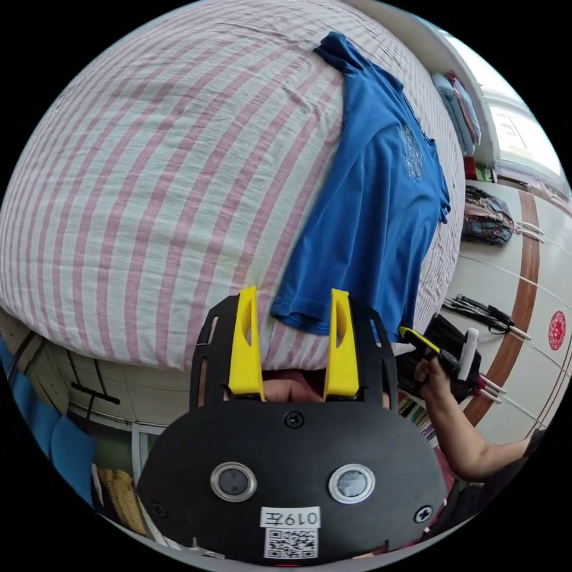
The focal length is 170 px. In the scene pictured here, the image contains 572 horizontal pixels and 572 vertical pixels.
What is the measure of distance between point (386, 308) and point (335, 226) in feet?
0.865

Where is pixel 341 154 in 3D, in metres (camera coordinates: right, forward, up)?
(0.079, 0.194, 0.203)

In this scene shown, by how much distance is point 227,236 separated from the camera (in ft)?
0.572

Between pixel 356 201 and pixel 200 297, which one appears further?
pixel 356 201

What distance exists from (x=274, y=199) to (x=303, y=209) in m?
0.043

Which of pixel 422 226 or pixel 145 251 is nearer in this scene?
pixel 145 251

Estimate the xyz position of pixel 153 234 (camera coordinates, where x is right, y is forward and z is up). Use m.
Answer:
(-0.138, 0.133, 0.057)

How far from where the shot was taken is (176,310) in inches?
6.54

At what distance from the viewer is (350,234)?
0.235 metres

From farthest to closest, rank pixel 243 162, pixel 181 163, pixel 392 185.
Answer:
pixel 392 185 > pixel 243 162 > pixel 181 163

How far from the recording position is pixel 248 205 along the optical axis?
0.571 ft

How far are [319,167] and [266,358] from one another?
28.9 cm

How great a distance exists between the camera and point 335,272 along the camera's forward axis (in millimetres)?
244

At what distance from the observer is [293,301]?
0.227 m

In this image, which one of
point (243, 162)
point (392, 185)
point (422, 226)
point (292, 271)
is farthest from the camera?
point (422, 226)

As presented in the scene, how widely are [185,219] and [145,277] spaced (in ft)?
0.244

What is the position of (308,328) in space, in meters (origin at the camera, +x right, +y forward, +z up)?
(0.031, 0.252, -0.057)

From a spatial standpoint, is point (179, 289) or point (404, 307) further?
point (404, 307)

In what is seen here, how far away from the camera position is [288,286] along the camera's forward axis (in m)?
0.222

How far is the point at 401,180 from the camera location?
27.6cm

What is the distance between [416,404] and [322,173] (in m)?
2.215

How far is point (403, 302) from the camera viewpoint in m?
0.393

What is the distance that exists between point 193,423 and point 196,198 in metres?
0.189
